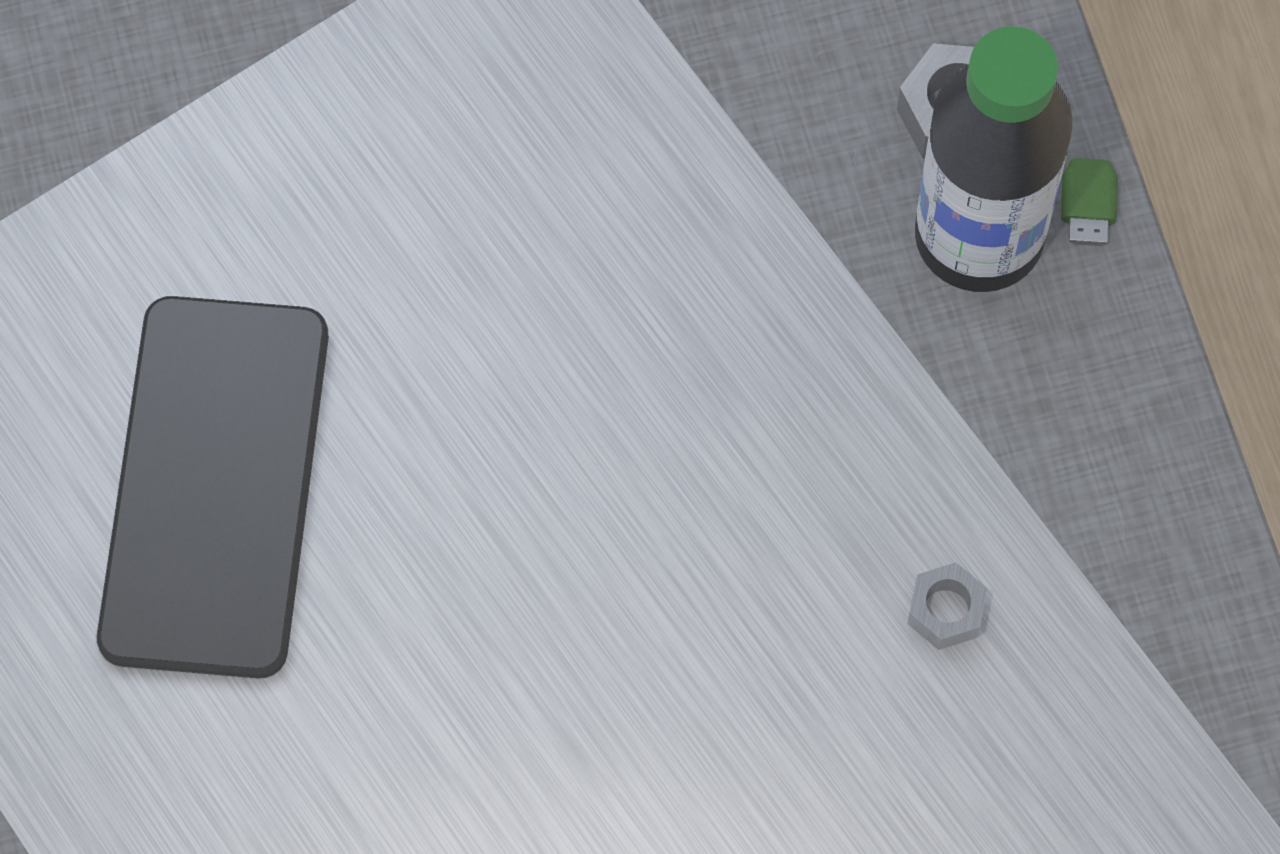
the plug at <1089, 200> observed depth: 1.36m
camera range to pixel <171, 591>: 1.31m
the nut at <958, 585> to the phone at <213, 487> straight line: 0.27m
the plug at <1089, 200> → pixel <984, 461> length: 0.11m
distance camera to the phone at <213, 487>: 1.33m
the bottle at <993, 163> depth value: 1.26m
